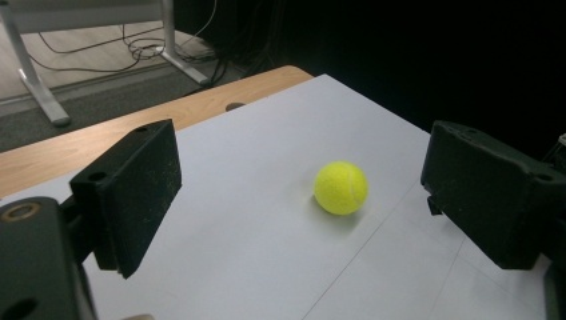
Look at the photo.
<question>What distance is the ball at (341,187) from the camera at?</question>
<answer>33.3 centimetres</answer>
<question>Pick the nearer of pixel (247,199) and pixel (36,140).</question>
<answer>pixel (247,199)</answer>
<question>Let me know how far beyond pixel (431,240) pixel (371,36) sits along the viewing direction.</question>
<answer>80.8 centimetres</answer>
<question>What's farther from the viewpoint: pixel (160,92) or pixel (397,282)?</question>
<answer>pixel (160,92)</answer>
<question>Give me the range from the camera to pixel (375,123).</question>
<answer>56.1 centimetres</answer>
